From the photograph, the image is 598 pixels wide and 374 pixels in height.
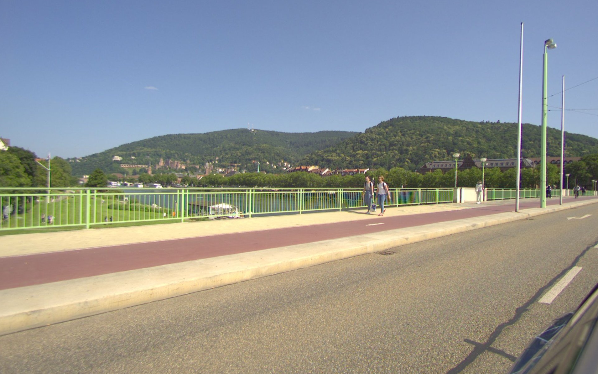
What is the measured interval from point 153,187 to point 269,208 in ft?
13.8

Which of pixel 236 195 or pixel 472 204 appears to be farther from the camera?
pixel 472 204

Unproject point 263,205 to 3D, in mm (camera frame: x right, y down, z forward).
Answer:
(-1336, 655, 11666)

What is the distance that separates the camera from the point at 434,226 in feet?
33.0

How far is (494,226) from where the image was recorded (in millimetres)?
11841

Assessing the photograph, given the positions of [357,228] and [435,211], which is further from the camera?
[435,211]

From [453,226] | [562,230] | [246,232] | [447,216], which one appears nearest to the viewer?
[246,232]

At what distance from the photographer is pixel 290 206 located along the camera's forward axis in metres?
12.4

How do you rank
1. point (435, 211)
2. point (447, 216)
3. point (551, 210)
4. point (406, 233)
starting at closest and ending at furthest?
point (406, 233) → point (447, 216) → point (435, 211) → point (551, 210)

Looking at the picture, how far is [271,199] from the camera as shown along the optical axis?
1158cm

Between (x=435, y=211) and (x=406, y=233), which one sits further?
(x=435, y=211)

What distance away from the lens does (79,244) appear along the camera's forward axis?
20.3 feet

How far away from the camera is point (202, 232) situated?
796cm

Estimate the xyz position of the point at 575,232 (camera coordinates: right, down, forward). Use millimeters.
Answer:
(9269, 1468, 10574)

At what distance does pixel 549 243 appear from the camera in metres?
8.39

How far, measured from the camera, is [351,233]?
8.35 metres

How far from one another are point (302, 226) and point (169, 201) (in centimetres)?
406

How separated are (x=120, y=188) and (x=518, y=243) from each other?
10816mm

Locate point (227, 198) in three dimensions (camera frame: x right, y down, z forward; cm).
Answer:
(-242, 37, 1048)

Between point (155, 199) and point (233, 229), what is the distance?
8.52 ft

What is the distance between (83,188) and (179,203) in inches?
96.8

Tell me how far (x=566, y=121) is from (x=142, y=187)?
30.5 m

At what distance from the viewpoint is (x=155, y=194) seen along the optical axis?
356 inches
